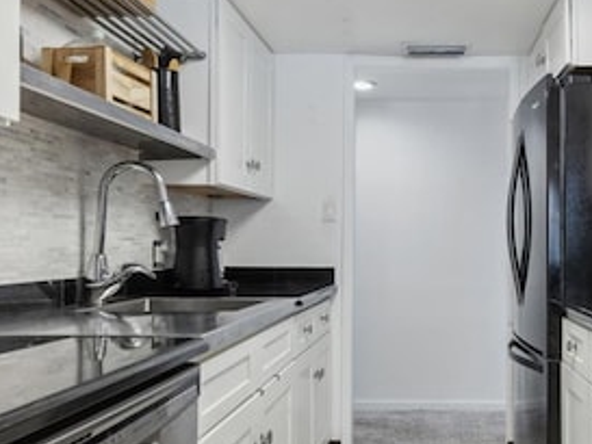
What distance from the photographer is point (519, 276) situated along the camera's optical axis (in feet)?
8.10

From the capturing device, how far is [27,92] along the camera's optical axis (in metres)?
1.54

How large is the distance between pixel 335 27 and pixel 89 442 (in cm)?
236

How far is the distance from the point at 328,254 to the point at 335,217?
0.20 meters

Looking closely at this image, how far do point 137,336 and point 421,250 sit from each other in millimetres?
2926

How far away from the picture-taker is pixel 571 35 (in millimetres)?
2135

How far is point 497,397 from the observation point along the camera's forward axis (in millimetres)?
3847

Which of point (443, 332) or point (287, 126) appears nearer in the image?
point (287, 126)

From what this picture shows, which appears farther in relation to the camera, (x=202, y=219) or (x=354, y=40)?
(x=354, y=40)

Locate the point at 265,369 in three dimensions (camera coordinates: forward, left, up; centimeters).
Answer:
(189, 8, -47)

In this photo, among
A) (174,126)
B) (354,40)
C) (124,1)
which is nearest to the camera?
(124,1)

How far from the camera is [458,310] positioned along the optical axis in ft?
13.0

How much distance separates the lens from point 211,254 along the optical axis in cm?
260

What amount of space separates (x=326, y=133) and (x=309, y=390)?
4.66ft

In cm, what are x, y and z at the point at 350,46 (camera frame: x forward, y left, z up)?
(311, -31, 91)

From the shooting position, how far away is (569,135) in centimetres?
206

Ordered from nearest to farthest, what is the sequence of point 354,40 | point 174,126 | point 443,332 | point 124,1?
point 124,1
point 174,126
point 354,40
point 443,332

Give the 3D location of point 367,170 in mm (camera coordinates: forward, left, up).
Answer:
(4148, -534, 360)

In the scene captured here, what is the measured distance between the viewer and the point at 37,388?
0.92 meters

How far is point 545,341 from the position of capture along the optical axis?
2.09 metres

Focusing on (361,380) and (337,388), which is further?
(361,380)

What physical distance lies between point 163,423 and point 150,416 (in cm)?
6

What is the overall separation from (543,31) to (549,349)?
1.49 metres
